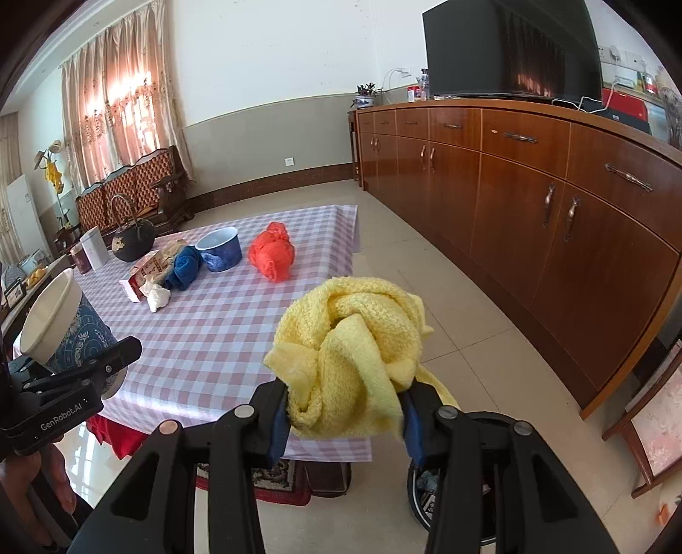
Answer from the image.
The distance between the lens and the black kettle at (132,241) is 20.1 inches.
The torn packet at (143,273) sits 15.5 inches from the camera.
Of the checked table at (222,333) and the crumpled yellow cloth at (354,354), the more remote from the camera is the checked table.
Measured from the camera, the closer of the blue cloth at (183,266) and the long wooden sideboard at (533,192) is the blue cloth.
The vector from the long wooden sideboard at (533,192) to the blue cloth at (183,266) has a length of 35.5 inches.
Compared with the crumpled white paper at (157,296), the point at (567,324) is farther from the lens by 8.7 inches.
